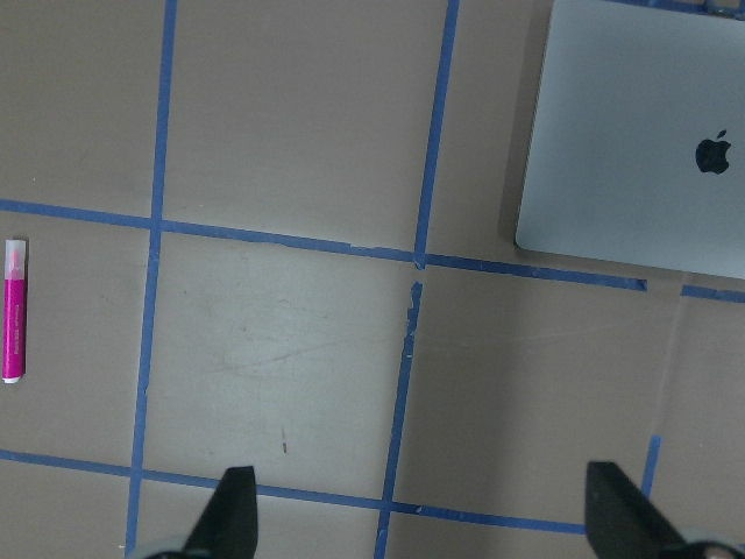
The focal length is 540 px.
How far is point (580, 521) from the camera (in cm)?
51.6
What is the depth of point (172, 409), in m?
0.51
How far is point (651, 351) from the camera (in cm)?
49.4
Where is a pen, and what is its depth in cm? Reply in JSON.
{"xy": [14, 311], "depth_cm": 49.3}
